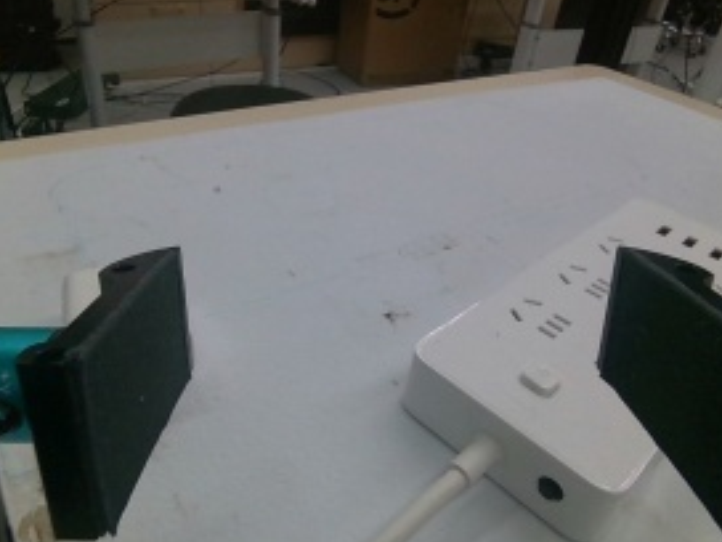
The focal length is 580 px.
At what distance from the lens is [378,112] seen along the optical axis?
506 mm

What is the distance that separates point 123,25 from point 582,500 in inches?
68.74

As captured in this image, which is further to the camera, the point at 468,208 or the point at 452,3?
the point at 452,3

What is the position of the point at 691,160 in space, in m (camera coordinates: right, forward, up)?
(0.277, 0.489, 0.092)

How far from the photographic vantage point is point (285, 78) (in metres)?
2.52

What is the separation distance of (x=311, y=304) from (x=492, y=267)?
108 mm

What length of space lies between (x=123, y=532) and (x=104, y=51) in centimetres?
169.2

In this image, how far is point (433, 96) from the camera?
0.56 meters

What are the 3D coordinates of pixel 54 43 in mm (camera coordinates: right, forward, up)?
(-1241, 2292, 919)

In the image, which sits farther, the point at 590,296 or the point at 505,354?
the point at 590,296

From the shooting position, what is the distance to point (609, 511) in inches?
7.14

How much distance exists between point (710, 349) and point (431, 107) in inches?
18.91

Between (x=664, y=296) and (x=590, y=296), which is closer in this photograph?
(x=664, y=296)

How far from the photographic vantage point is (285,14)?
247.9 centimetres

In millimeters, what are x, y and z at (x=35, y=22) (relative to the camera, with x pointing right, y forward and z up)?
(-1272, 2211, 971)

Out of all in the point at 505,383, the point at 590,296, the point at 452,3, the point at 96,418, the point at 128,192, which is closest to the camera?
the point at 96,418

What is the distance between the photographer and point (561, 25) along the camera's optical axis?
7.358ft

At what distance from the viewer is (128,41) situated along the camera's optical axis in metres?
1.61

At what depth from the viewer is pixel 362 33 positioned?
2472mm

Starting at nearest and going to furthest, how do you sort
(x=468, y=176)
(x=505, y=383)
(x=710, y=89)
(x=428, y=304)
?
(x=505, y=383), (x=428, y=304), (x=468, y=176), (x=710, y=89)

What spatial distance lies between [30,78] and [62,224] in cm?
235.4

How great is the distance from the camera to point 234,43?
1803 mm

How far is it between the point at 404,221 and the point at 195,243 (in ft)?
0.41
